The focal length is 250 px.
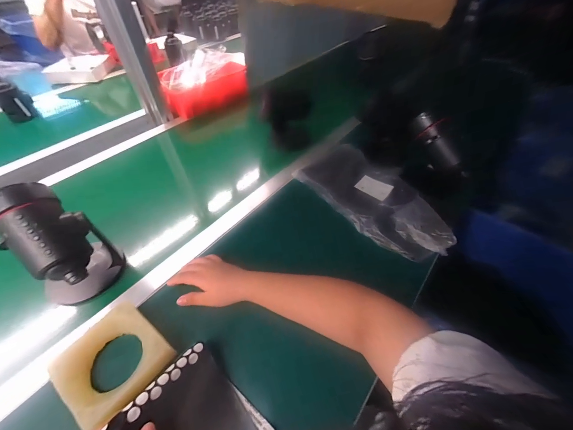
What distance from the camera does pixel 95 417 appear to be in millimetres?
283

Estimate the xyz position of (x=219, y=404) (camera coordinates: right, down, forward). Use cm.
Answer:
(-8.4, 23.7, 30.7)

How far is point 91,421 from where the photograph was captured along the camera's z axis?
0.921ft

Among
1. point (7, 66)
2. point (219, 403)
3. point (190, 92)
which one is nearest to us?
point (219, 403)

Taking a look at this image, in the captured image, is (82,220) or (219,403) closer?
(219,403)

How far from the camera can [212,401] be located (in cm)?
30.7

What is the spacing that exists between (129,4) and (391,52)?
2.459ft

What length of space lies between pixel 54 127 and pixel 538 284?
1.927 metres

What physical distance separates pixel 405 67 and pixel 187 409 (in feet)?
3.161

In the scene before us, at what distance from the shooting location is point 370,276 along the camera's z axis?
0.464 meters

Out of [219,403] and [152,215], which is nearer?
[219,403]

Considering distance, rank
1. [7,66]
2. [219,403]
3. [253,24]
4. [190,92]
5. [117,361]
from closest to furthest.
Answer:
1. [219,403]
2. [117,361]
3. [190,92]
4. [253,24]
5. [7,66]

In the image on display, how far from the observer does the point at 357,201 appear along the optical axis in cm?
51.8

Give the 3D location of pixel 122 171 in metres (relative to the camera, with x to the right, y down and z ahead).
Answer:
(-0.629, -0.166, 0.941)

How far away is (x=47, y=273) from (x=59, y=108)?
128.7cm

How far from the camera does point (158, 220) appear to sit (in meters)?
1.097

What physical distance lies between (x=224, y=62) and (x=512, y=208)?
3.114 ft

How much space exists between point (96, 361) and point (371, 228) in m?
0.490

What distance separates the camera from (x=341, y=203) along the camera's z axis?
524 millimetres

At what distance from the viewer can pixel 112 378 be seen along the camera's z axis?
34.2cm

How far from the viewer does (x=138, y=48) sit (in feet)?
2.149

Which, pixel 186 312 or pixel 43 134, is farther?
pixel 43 134

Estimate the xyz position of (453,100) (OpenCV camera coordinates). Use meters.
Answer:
(0.407, -0.281, 0.600)
